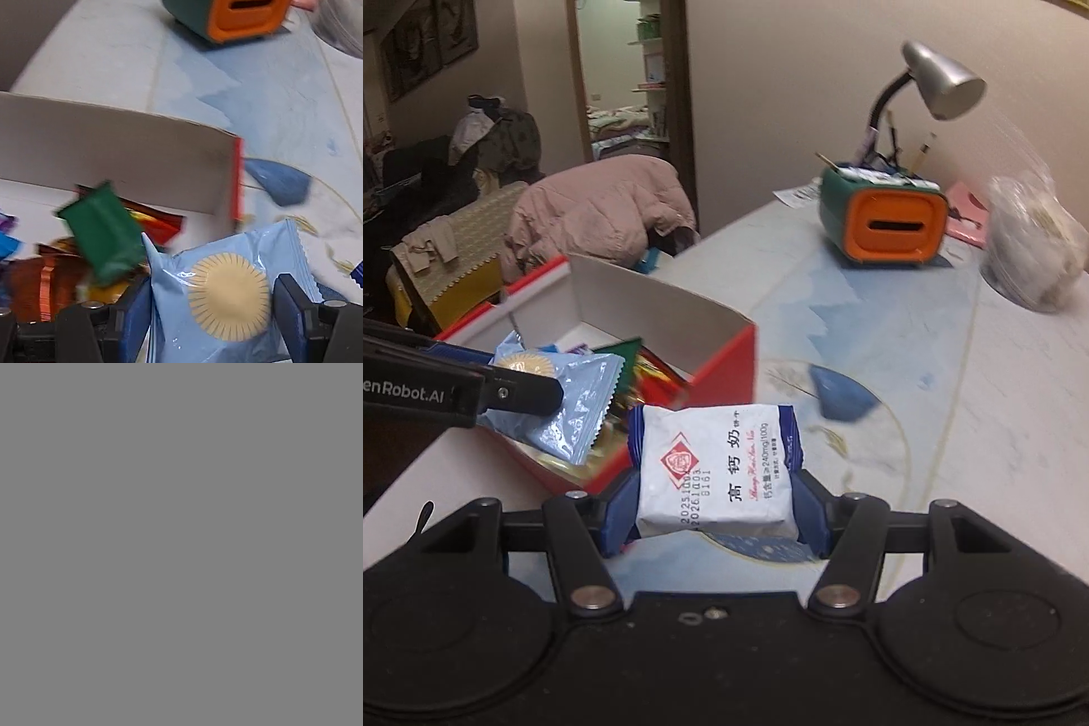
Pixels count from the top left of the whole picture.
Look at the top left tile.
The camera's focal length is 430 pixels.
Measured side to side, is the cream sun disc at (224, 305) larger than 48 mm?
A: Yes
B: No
B: No
